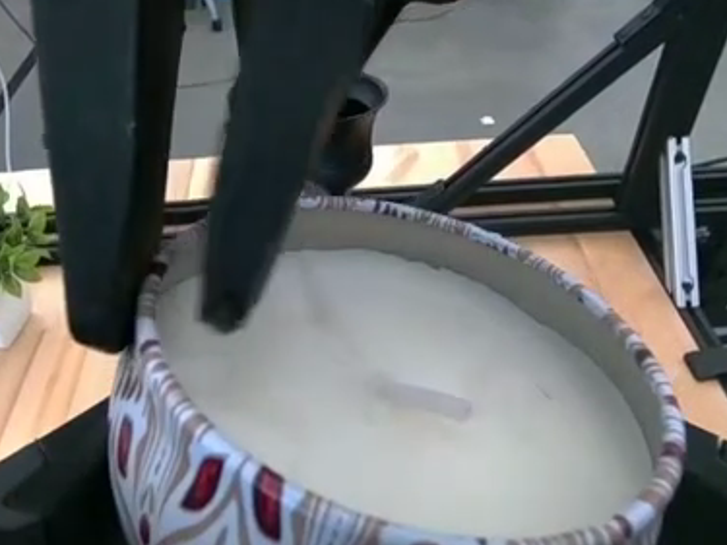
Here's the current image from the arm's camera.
Is the red-leaf patterned bowl at (398, 398) within a radius of 40 millimeters around the gripper fingertips?
[A] Yes [B] No

[A] Yes

